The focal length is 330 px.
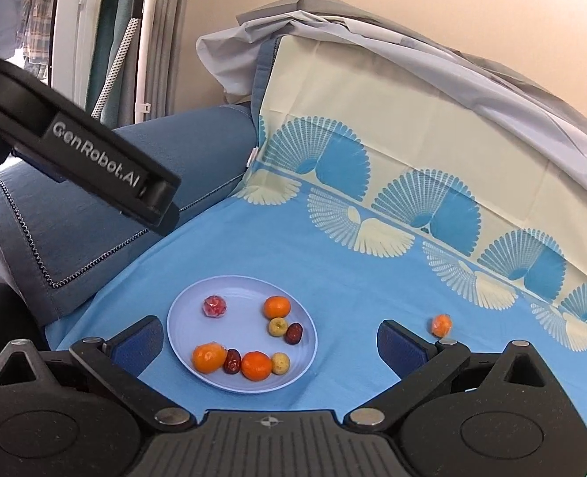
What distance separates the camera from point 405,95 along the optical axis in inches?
26.36

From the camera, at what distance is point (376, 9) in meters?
0.725

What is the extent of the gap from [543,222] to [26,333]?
100.3cm

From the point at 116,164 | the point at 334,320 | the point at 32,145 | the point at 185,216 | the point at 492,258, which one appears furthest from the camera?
the point at 492,258

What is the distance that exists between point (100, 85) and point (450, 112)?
3.189 feet

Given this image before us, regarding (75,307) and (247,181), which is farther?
(247,181)

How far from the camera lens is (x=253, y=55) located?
0.755 meters

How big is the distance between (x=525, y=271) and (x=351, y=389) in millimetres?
592

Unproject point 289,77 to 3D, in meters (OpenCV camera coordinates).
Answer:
(-0.005, -0.395, 0.742)

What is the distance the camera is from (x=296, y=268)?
0.580 meters

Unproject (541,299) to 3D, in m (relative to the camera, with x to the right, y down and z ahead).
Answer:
(0.645, 0.153, 0.666)

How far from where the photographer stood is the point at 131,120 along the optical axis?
0.902 meters

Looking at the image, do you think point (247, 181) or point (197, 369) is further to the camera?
point (247, 181)

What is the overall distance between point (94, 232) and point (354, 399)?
40.3 cm

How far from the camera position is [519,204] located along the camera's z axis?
2.124 feet

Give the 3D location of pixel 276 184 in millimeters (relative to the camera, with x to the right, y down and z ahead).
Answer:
(-41, -130, 796)

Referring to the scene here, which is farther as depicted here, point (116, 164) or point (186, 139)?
point (186, 139)

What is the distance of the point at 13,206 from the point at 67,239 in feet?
0.277

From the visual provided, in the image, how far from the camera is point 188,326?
1.340 ft

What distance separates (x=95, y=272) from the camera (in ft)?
1.280

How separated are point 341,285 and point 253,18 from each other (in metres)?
0.668

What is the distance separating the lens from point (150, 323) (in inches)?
4.43

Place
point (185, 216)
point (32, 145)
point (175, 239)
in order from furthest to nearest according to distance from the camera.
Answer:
point (185, 216)
point (175, 239)
point (32, 145)
